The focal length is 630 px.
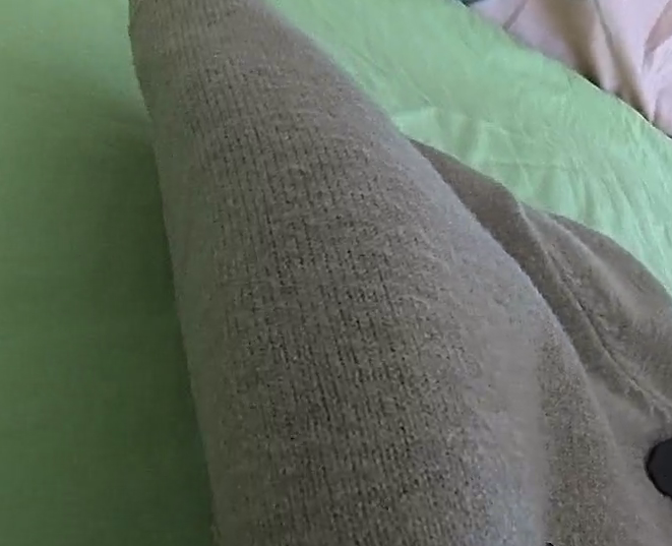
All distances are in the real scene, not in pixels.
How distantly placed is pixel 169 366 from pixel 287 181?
98 millimetres

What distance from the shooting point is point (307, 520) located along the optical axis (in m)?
0.082

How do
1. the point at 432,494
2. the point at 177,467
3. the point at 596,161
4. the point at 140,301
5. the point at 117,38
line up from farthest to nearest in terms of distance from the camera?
the point at 596,161, the point at 117,38, the point at 140,301, the point at 177,467, the point at 432,494

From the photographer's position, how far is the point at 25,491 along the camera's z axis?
5.76 inches

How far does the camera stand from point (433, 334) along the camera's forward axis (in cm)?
10.0

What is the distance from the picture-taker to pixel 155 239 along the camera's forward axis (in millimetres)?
219

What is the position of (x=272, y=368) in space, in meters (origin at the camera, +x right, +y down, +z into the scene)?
(-0.010, 0.015, 0.096)

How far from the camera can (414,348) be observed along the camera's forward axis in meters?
0.097

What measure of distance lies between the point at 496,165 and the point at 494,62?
0.120 meters

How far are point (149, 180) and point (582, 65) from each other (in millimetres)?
472

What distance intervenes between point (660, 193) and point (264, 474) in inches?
24.15

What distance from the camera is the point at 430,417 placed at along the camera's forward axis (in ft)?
0.296

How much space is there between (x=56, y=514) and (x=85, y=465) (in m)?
0.017

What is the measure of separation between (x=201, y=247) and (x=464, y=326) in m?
0.051

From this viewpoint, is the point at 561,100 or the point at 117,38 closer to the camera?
the point at 117,38

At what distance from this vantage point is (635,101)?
0.591 metres

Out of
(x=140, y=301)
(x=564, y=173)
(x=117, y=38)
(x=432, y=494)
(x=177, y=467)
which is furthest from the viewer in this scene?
(x=564, y=173)

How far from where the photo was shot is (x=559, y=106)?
1.706 feet

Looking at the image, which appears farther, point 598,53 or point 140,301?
point 598,53

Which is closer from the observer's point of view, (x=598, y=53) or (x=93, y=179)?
(x=93, y=179)

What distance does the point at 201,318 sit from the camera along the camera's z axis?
0.110 metres

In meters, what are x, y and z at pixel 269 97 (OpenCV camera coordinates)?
(-0.016, -0.041, 0.139)

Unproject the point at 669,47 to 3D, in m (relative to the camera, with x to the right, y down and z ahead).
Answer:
(0.331, -0.251, 0.557)
